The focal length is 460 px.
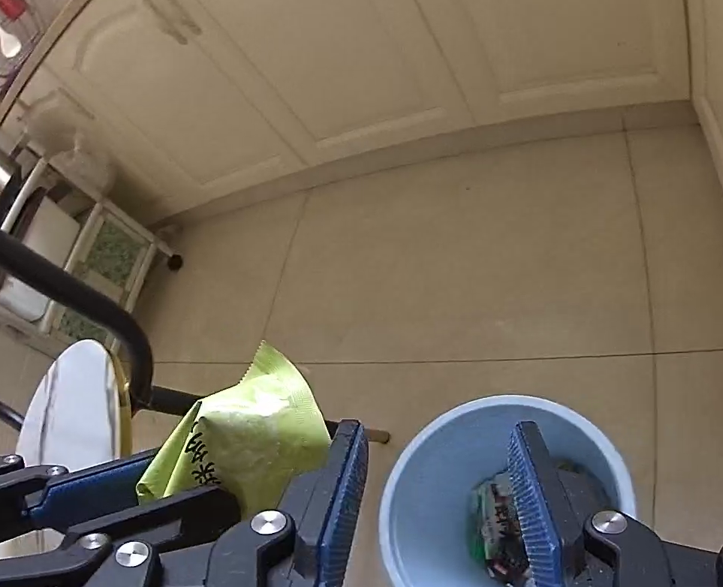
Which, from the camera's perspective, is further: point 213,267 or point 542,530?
point 213,267

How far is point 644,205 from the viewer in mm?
690

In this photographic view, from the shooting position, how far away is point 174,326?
1240 millimetres

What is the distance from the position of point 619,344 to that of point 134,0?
1.072 metres

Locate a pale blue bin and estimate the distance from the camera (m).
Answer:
(437, 465), 0.468 m

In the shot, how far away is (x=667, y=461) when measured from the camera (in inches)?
19.66

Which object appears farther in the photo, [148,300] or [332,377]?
[148,300]

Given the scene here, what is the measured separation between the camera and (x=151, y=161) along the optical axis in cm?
114.6

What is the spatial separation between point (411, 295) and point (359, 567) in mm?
497

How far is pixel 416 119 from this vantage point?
889 mm

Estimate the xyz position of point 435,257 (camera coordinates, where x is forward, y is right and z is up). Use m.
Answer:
(0.873, 0.139, 0.069)

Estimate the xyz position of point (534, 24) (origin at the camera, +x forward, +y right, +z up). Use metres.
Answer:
(0.626, 0.264, 0.448)

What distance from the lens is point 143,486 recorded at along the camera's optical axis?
0.124 metres

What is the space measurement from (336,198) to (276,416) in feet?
3.330

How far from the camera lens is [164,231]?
4.799ft

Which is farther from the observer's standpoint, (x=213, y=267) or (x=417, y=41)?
(x=213, y=267)

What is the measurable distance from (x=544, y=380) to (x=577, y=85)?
0.528 m

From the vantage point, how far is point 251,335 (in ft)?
3.433
